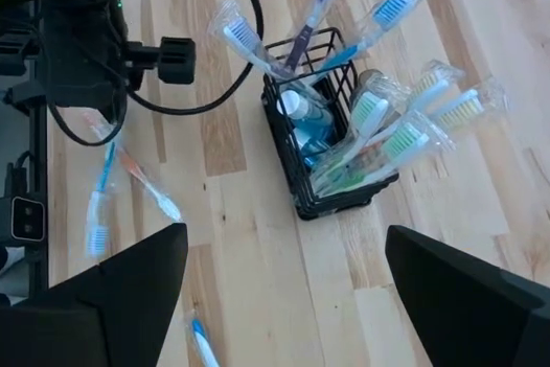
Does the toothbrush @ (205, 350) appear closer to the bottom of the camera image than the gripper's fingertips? Yes
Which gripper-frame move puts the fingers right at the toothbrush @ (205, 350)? Left: 60mm, down: 218mm, forward: 156mm
